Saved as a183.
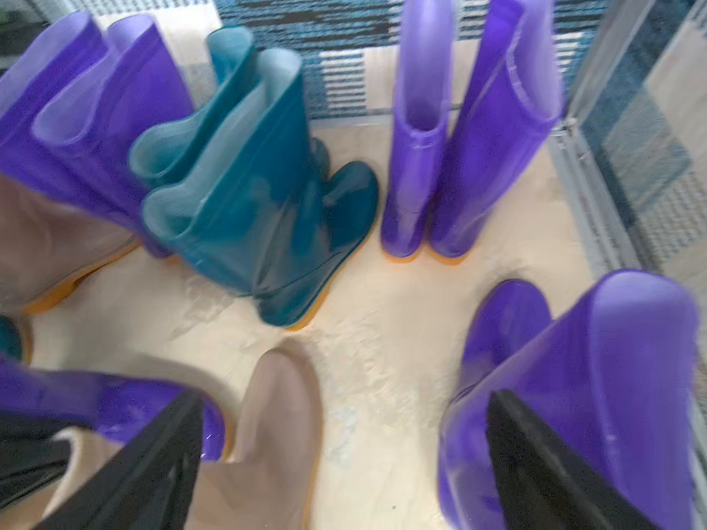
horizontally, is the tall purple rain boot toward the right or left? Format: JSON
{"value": "right"}
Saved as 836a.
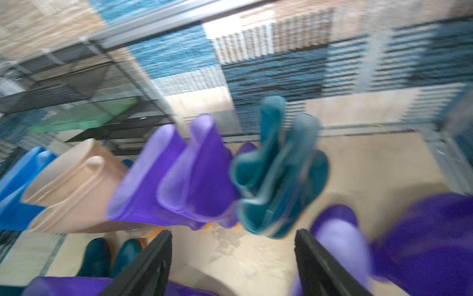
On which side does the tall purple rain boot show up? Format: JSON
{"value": "left"}
